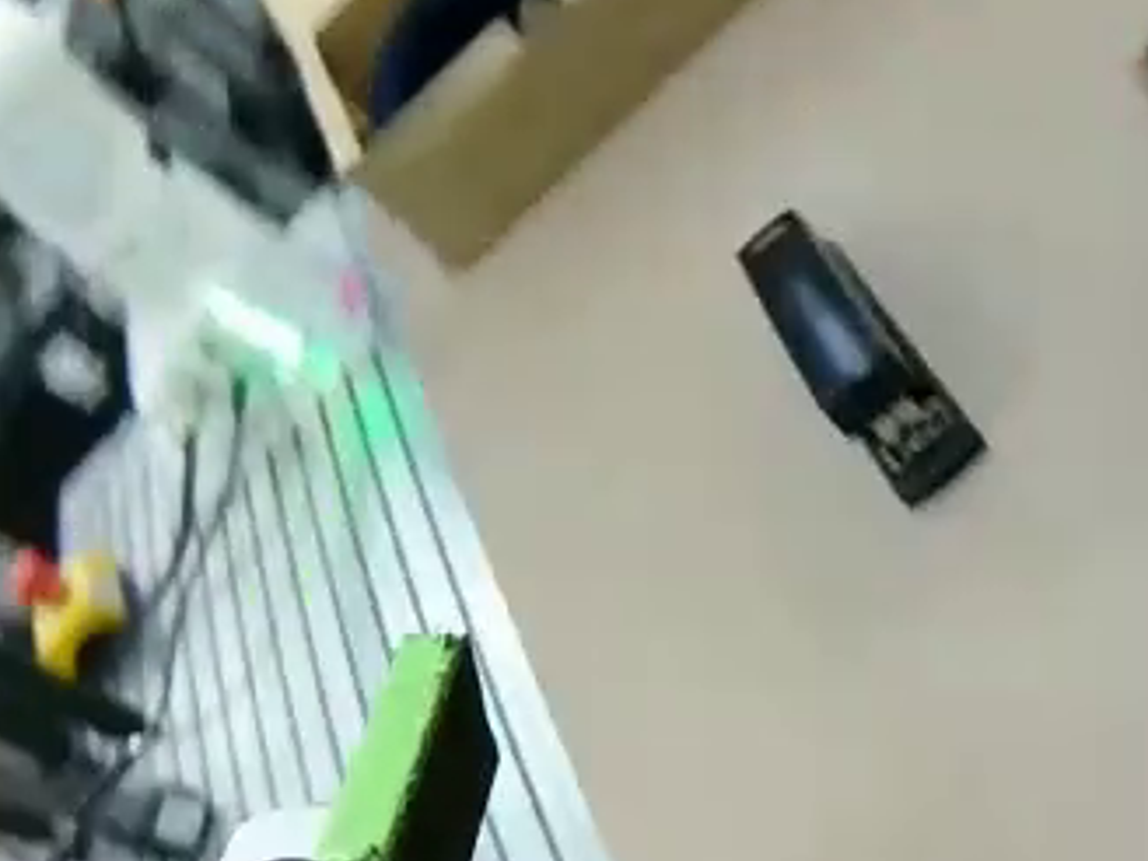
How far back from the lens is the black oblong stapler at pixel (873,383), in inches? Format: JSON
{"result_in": 14.7}
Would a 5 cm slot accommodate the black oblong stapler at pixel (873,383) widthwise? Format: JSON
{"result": true}
